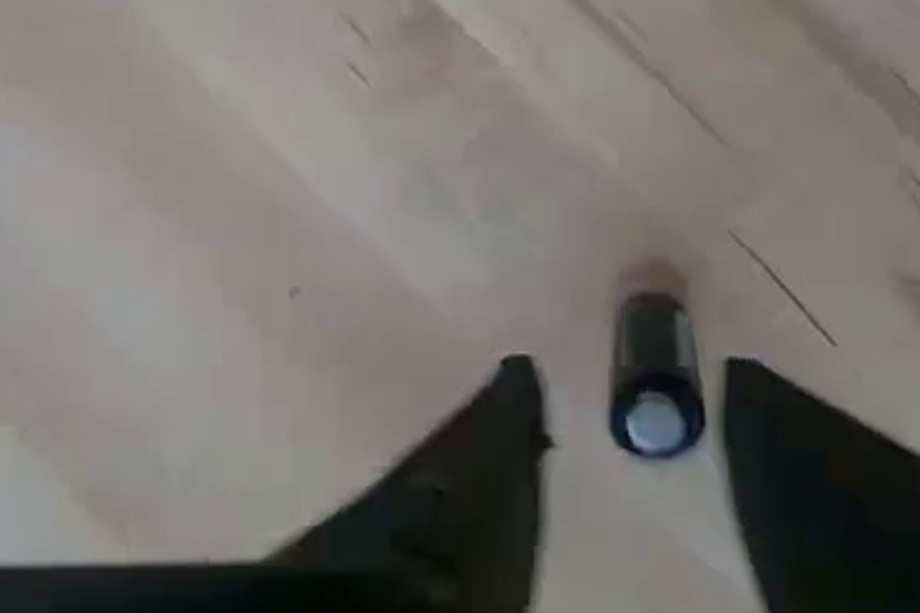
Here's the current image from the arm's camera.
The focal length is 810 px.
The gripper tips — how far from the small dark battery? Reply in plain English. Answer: It measures 1.7 centimetres.
